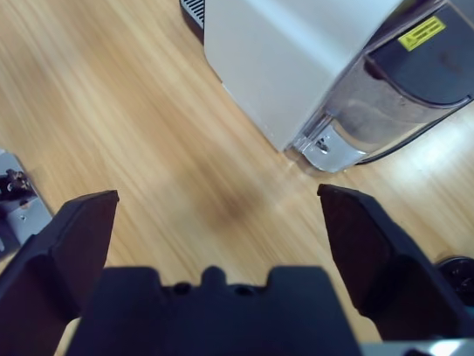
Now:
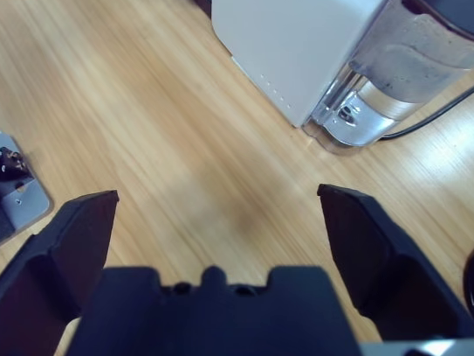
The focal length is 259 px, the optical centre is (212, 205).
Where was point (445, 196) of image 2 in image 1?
[409, 215]
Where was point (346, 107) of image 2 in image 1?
[322, 138]
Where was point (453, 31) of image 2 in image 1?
[404, 96]
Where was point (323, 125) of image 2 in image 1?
[302, 152]
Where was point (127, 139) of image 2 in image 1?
[124, 159]
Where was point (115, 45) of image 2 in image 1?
[113, 68]
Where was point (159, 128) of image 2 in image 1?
[154, 149]
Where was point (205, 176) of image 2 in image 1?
[196, 195]
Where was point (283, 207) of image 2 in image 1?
[265, 225]
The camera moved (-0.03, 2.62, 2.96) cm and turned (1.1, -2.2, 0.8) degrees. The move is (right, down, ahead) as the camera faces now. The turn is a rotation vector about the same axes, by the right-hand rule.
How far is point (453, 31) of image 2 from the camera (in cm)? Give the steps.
In image 1: (404, 96)
Lens distortion: too large to triangulate
Estimated depth ~ 13.8 cm
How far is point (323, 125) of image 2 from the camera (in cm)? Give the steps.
In image 1: (302, 152)
Lens distortion: small
With the camera's turn undone = (302, 152) rotated by (-1.1, 2.2, -0.8) degrees = (312, 155)
Parallax in y = 155 - 125 = 30 px
Pixels from centre = 155 - 205 = -50 px
Depth = (focal length * move down - pixels from centre * move ahead) / parallax = (259 * 2.62 - (-50) * 2.96) / 30 = (678.58 - (-148)) / 30 = 826.58 / 30 = 27.6 cm
